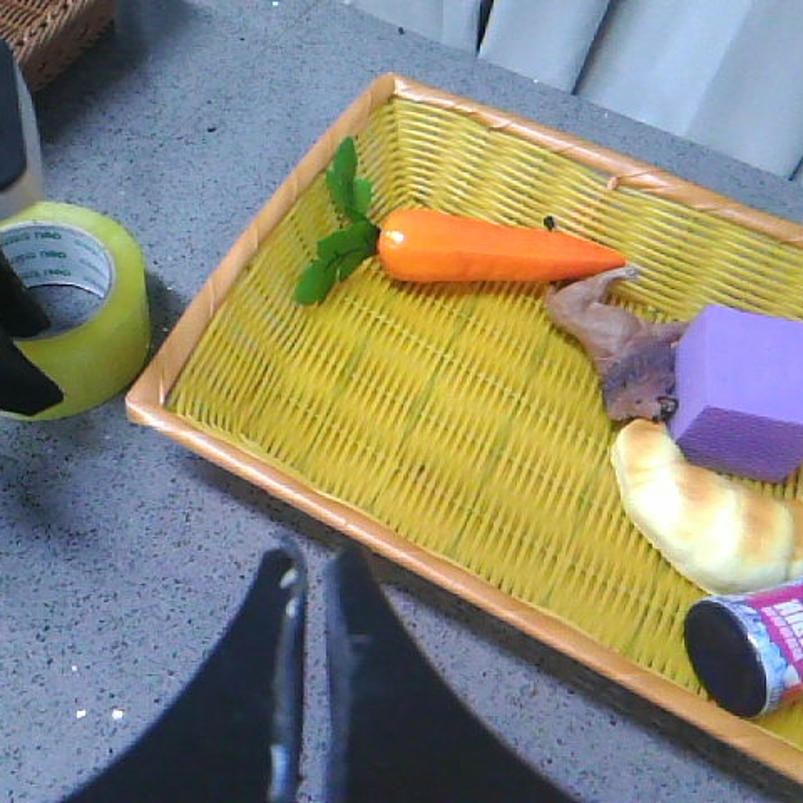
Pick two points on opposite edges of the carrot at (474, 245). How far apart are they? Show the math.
Actual span ≈ 12.8 cm
Edges: (377, 245), (601, 245)
Span in the image = 601 - 377 = 224 px
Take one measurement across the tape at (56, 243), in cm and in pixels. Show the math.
Actual span ≈ 11.2 cm
Edges: (61, 203), (98, 404)
Span in the image = √((98 - 61)² + (404 - 203)²) = 204 px
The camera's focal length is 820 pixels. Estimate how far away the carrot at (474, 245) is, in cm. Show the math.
Distance = focal length · actual span / span in the image = 820 · 12.8 / 224 = 46.9 cm
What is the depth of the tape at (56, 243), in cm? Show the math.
Distance = focal length · actual span / span in the image = 820 · 11.2 / 204 = 45.0 cm
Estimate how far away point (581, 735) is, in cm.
35.7
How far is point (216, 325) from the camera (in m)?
0.395
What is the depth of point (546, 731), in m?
0.357
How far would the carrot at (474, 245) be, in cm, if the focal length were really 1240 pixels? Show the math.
Distance = focal length · actual span / span in the image = 1240 · 12.8 / 224 = 70.9 cm
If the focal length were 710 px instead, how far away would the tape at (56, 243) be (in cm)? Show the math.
Distance = focal length · actual span / span in the image = 710 · 11.2 / 204 = 39.0 cm
